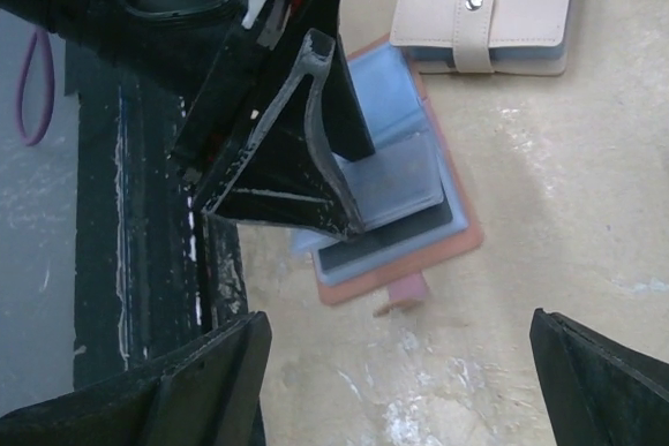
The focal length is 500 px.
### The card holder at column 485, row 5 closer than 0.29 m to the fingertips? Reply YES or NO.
YES

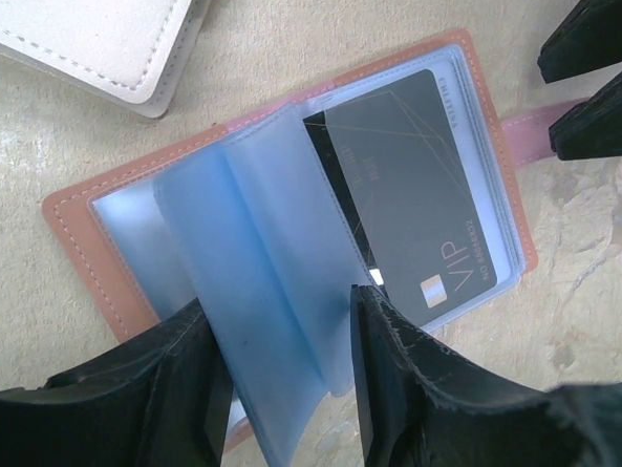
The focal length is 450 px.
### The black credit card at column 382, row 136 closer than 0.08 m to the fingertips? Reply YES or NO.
YES

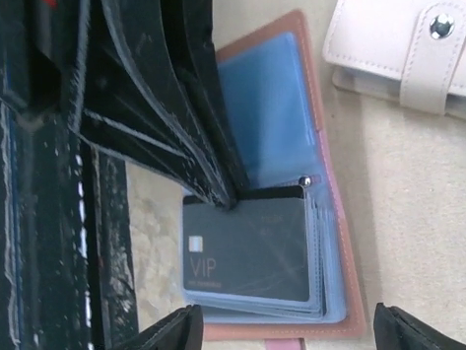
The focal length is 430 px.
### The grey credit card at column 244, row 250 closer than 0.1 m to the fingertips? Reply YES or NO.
YES

